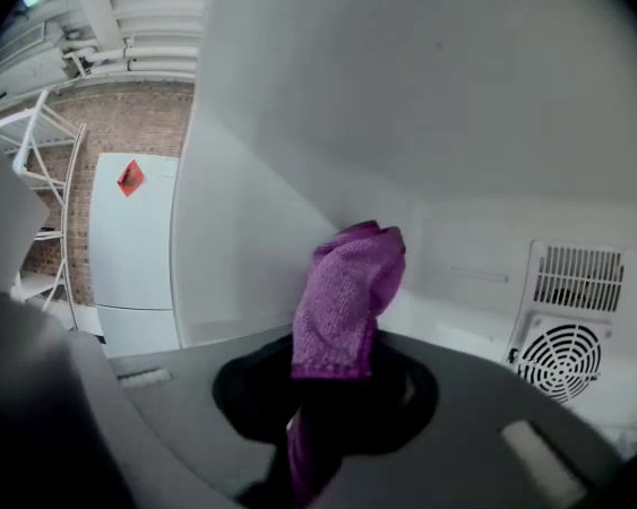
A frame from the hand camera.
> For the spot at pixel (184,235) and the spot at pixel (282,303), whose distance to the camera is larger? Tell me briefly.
The farther one is the spot at pixel (282,303).
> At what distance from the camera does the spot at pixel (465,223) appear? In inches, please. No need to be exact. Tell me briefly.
The camera is 5 inches from the spot at pixel (465,223).
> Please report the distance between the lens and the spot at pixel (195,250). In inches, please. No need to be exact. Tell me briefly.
It's 3 inches away.
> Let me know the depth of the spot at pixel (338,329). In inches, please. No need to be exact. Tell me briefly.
3 inches from the camera.
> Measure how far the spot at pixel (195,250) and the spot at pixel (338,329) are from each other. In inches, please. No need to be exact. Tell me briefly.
Roughly 3 inches.
